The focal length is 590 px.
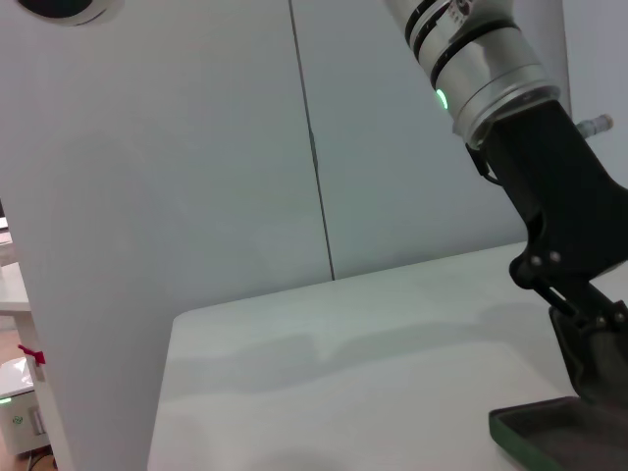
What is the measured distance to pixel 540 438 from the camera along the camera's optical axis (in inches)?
14.66

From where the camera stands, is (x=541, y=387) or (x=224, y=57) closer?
(x=541, y=387)

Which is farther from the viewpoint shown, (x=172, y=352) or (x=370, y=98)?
(x=370, y=98)

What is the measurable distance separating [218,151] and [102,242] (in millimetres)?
191

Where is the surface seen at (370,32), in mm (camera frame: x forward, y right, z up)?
(805, 67, 276)

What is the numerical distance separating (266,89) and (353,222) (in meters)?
0.221

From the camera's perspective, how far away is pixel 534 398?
0.458 m

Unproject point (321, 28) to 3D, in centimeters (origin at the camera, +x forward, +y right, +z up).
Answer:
(78.8, 0.1, 27.5)

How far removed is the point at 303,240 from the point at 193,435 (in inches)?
16.02

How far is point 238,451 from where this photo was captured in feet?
1.439

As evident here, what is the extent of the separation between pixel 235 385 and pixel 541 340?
288mm

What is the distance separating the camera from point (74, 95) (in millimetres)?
732

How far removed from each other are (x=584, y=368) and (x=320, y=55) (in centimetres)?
56.2

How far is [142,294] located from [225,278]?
0.111m

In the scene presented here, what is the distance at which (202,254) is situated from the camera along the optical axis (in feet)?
2.660

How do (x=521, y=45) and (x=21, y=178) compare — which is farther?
(x=21, y=178)

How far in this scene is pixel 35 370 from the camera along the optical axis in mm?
1494

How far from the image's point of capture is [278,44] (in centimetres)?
77.9

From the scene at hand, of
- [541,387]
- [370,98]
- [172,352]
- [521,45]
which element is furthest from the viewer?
[370,98]

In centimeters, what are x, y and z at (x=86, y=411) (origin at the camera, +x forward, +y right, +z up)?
(81.8, -31.8, -23.8)

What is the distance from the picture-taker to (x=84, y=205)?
2.498 feet

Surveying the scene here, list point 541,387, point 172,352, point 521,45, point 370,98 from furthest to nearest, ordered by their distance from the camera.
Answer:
point 370,98 > point 172,352 > point 541,387 > point 521,45

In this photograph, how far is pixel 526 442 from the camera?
0.371m
